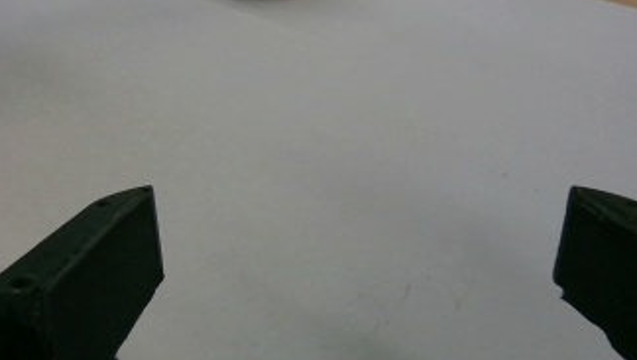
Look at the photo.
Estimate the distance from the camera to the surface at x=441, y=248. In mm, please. ~167 millimetres
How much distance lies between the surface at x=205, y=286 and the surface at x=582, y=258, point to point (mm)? ~116 millimetres
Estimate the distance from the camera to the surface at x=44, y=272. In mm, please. ~61 millimetres
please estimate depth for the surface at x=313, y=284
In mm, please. ~154 millimetres
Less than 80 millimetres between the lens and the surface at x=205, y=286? No
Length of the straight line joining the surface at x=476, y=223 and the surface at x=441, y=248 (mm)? ~22 millimetres
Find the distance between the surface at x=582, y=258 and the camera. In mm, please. ~86 millimetres
